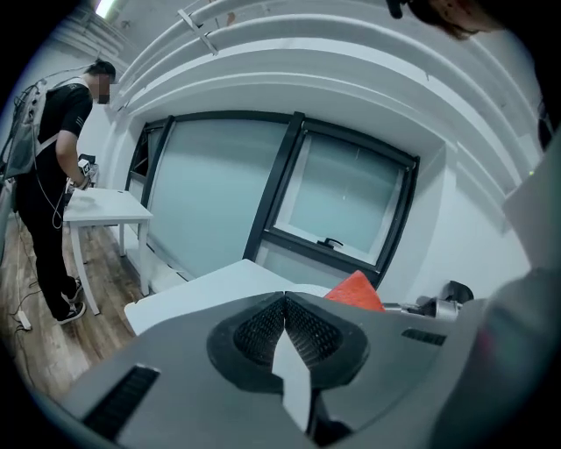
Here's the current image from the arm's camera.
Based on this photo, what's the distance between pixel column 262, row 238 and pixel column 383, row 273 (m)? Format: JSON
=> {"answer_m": 0.846}
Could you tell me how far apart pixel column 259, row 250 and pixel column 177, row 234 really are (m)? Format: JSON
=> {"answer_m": 0.931}
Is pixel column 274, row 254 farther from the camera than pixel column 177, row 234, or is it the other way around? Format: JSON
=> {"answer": "pixel column 177, row 234"}
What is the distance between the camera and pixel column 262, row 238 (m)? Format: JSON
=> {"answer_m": 0.909}
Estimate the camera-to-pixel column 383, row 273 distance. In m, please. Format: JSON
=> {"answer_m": 0.708}
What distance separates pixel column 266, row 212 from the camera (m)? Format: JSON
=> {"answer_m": 0.851}
